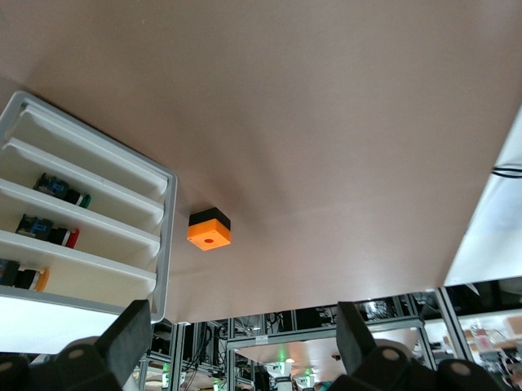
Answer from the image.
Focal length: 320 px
end effector lateral offset to the button at <28, 277>: 13 inches to the left
end effector lateral offset to the drawers at <90, 213>: 10 inches to the left
Image-frame vertical shift to point the fingers at the drawers at <90, 213>: up
the button at <28, 277> distance along gripper axis: 11 inches
